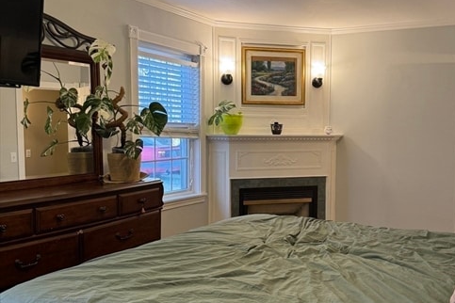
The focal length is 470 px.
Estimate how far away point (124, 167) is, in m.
3.480
